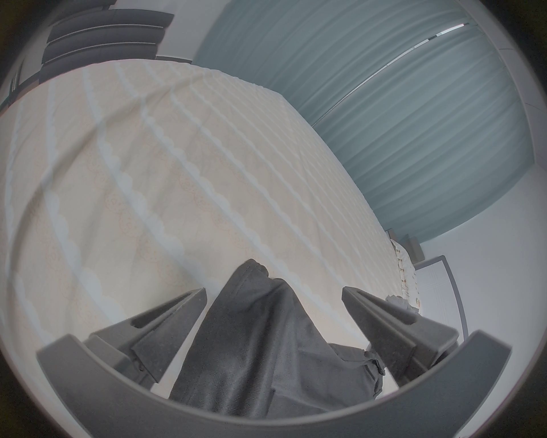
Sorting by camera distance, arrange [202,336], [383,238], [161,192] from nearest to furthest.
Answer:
[202,336] < [161,192] < [383,238]

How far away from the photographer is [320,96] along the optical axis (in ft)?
3.099

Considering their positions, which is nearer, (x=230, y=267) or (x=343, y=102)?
(x=230, y=267)

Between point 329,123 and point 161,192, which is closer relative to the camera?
point 161,192

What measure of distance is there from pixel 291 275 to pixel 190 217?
144 mm

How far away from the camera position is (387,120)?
83.7 centimetres

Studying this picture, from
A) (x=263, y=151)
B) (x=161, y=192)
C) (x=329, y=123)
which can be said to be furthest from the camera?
(x=329, y=123)

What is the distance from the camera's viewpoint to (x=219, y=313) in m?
0.111

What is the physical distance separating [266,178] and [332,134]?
116.7 cm

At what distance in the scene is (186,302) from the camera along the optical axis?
0.224 ft

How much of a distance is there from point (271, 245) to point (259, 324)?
0.319ft

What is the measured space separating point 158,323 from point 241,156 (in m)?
0.242

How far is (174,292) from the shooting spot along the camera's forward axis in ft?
0.331

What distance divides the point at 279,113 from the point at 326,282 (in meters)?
0.636

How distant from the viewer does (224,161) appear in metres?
0.205

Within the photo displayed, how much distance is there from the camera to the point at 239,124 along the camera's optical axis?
0.284 meters

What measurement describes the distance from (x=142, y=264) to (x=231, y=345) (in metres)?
0.101

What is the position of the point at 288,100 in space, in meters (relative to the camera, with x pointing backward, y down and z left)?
(-1.049, -1.004, -0.134)

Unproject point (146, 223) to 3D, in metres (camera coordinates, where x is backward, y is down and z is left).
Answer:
(-0.107, 0.005, 0.113)

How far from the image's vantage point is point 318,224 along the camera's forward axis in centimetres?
30.2

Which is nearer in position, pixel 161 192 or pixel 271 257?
pixel 161 192

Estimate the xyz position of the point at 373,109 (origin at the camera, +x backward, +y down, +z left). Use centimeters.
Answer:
(-84.2, -84.5, -78.0)

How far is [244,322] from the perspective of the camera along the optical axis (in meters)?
0.121
